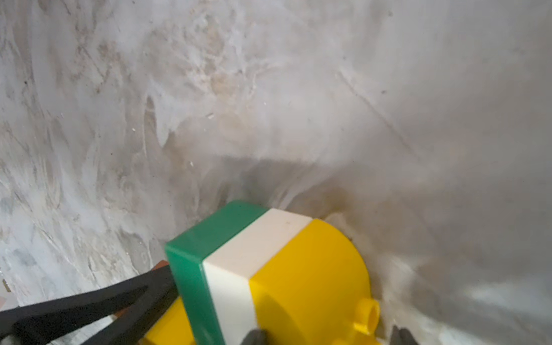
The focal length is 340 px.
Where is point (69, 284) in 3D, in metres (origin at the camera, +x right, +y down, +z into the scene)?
(-0.193, 0.100, 0.368)

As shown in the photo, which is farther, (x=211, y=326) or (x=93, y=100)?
(x=93, y=100)

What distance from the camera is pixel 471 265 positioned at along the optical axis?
8.3cm

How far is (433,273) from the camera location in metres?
0.092

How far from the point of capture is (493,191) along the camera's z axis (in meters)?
0.072

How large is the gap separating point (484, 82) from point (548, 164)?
0.069 ft

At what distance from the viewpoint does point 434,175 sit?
8.1 centimetres

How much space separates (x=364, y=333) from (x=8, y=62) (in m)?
0.267

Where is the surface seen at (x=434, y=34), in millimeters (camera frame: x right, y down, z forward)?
(35, -29, 69)

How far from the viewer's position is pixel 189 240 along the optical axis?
0.379 feet

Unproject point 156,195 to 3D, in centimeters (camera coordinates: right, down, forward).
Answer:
(-5.7, 1.0, 18.2)

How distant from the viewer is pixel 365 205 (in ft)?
0.325

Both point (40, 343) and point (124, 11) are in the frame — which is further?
point (40, 343)

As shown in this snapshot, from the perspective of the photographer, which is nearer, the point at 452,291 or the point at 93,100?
the point at 452,291

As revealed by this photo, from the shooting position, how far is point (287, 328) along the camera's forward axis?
0.290 feet

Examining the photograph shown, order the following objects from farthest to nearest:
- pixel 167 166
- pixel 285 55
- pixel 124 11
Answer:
pixel 167 166, pixel 124 11, pixel 285 55

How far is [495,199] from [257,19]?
7.9 centimetres

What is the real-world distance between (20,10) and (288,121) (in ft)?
0.594

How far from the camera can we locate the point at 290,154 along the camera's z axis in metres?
0.111

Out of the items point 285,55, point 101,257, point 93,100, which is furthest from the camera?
point 101,257

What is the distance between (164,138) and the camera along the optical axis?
0.517 ft

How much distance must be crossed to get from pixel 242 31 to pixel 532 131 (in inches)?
3.27
